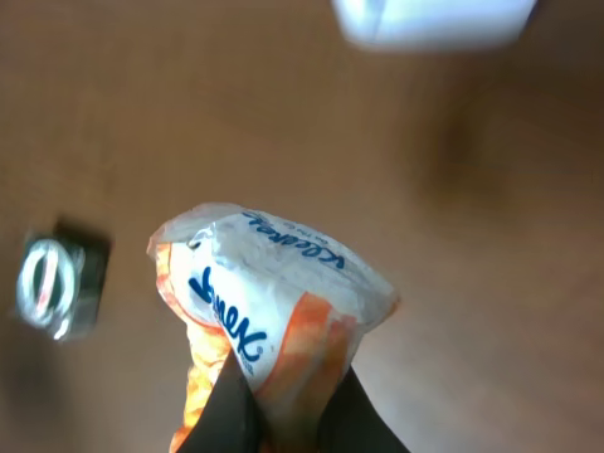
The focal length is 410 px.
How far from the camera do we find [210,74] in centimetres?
27.0

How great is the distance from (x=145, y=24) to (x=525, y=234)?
0.934ft

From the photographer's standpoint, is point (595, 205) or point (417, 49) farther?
point (417, 49)

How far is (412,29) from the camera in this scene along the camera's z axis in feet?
0.72

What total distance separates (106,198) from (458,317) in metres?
0.25

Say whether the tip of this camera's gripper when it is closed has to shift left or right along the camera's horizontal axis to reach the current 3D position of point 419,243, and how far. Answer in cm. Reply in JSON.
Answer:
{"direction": "right", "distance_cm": 7.0}

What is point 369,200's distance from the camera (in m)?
0.23

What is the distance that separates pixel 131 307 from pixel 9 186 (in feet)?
0.55

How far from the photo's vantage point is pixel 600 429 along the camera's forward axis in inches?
7.79

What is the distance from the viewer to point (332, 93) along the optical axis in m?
0.24

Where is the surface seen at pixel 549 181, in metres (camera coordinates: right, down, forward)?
(0.120, -0.022, 0.206)

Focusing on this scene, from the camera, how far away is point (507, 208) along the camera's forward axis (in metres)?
0.21

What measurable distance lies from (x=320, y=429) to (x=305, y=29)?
9.44 inches

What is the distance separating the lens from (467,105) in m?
0.22

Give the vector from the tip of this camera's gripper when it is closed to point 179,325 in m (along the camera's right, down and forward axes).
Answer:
(-0.077, 0.033, 0.178)

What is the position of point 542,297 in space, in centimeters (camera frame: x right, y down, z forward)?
(11.7, 3.5, 20.6)

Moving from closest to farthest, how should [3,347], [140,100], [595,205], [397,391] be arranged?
[595,205]
[397,391]
[140,100]
[3,347]

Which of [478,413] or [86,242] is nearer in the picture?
[478,413]

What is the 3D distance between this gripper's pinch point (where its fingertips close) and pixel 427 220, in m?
0.15

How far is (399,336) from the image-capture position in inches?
8.92

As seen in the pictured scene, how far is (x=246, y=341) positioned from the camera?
0.08 metres

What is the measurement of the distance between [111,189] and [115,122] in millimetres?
50

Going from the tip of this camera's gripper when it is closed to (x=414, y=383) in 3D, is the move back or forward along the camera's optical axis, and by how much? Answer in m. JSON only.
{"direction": "forward", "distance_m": 0.129}

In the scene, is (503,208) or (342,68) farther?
(342,68)

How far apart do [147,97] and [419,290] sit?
0.23m

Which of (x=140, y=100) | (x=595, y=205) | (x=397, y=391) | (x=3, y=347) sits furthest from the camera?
(x=3, y=347)

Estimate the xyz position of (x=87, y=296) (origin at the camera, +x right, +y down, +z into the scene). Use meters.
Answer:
(-0.156, 0.051, 0.285)
